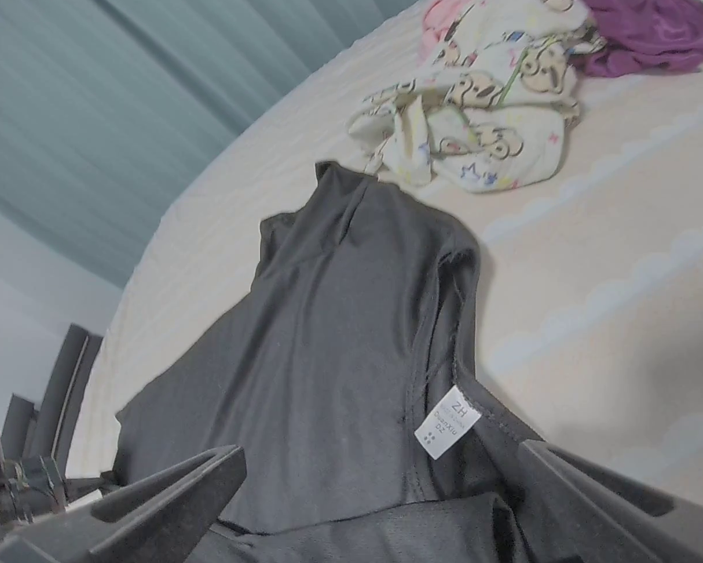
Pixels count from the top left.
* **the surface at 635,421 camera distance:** 88 mm
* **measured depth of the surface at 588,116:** 183 mm
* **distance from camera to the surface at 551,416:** 114 mm
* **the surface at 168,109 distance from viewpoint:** 1275 mm
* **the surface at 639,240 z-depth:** 122 mm
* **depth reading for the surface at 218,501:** 70 mm
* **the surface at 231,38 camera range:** 1082 mm
